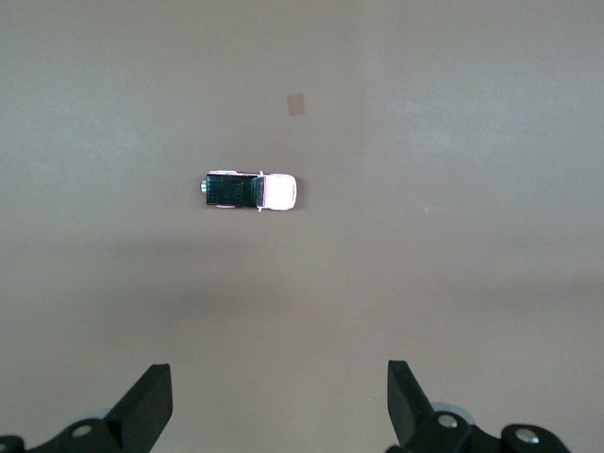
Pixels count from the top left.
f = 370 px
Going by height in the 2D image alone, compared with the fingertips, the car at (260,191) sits higher.
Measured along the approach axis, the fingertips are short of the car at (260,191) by 36.2 cm.
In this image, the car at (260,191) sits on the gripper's left.
